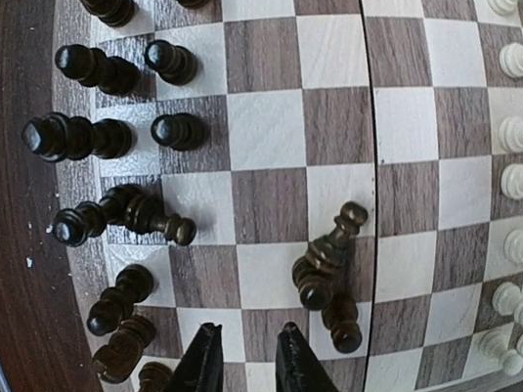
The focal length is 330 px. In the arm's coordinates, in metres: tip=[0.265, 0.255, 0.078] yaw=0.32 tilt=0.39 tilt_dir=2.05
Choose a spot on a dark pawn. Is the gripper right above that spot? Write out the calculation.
Dark pawn: at (133, 287)
Spot straight below the gripper: (255, 284)
Error right in the picture ≈ -0.050 m
Error up in the picture ≈ 0.001 m
Picture right, in the arm's axes = (cos(yaw), sin(yaw)) = (cos(0.32), sin(0.32)) = (0.949, 0.315)
Picture up, in the arm's axes = (-sin(yaw), cos(yaw)) = (-0.315, 0.949)
Move = error right * picture right + error up * picture up = -0.050 * (0.949, 0.315) + 0.001 * (-0.315, 0.949) = (-0.048, -0.015) m
Target = tip + move = (0.265, 0.255) + (-0.048, -0.015) = (0.217, 0.240) m
Distance to move = sqrt((-0.048)^2 + (-0.015)^2) = 0.050 m
Lined up (within 0.02 m)? 0.050 >= 0.02, so no
